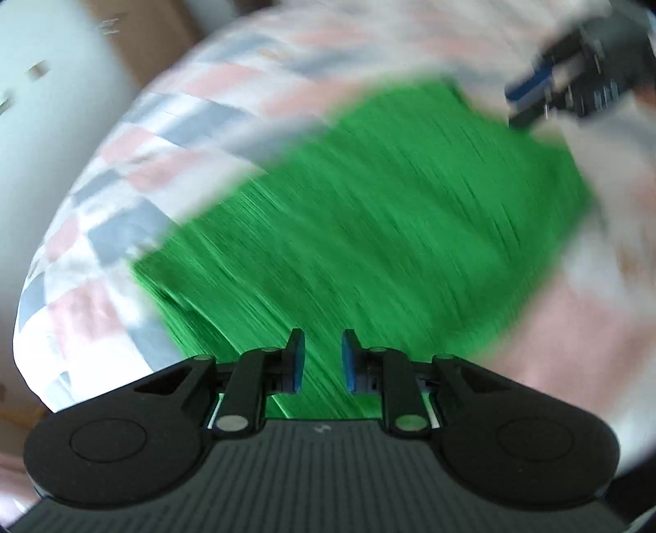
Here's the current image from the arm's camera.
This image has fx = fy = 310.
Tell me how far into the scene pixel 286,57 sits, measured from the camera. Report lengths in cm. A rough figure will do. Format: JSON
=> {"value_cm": 55}
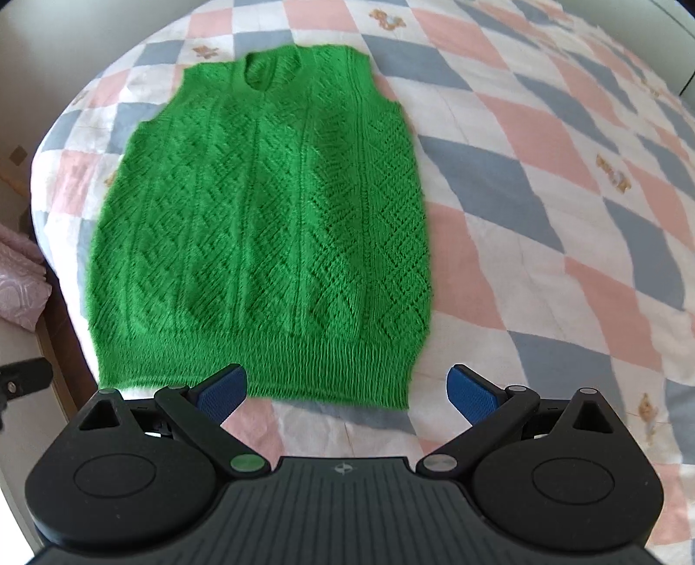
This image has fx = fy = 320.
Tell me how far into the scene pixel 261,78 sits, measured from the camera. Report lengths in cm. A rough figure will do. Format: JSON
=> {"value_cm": 42}
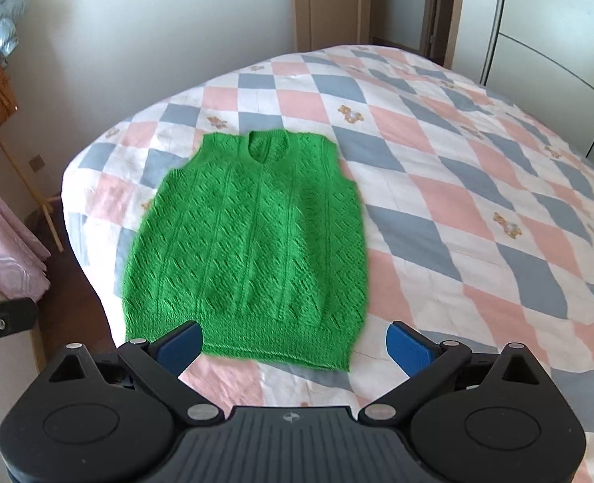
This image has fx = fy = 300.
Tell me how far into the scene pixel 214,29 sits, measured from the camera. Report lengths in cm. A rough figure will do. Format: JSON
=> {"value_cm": 144}
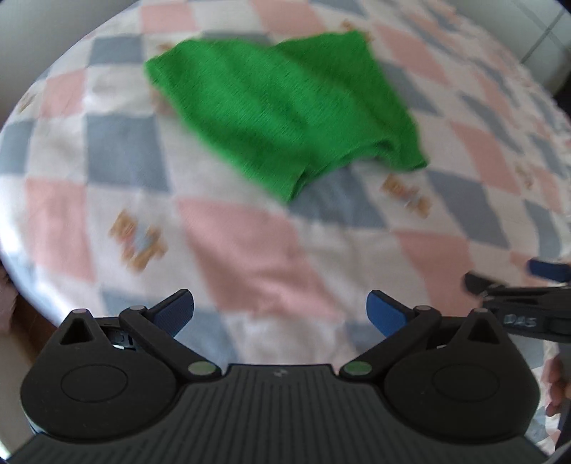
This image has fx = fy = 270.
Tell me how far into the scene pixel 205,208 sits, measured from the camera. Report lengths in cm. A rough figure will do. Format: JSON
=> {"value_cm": 28}
